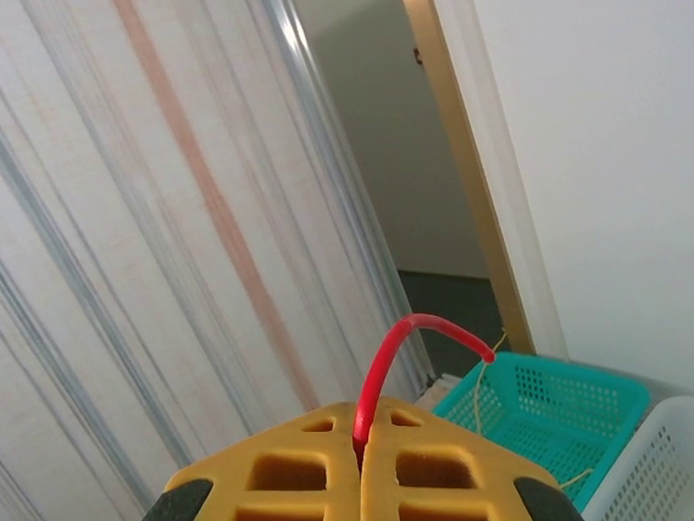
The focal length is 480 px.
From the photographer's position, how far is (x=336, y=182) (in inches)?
35.19

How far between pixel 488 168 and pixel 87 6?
62.0 centimetres

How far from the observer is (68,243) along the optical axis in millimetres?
656

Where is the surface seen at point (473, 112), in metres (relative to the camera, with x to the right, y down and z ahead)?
(0.193, -0.224, 0.718)

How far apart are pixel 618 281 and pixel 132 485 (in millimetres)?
767

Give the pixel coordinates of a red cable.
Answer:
(390, 352)

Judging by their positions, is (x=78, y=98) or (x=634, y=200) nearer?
(x=634, y=200)

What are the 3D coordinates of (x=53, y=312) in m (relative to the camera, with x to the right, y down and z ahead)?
(-0.392, 0.070, 0.649)

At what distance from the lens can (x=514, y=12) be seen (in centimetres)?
60.2

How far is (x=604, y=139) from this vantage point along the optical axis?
1.936 feet

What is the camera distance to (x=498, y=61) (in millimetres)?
655

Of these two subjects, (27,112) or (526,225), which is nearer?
(27,112)

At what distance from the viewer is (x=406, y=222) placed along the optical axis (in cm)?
327.6

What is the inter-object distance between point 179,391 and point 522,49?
700 mm

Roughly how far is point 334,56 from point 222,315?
2543 millimetres

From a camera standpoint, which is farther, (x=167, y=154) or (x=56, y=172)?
(x=167, y=154)

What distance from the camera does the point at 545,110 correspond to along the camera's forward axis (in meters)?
0.634

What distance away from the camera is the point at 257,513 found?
6.1 cm
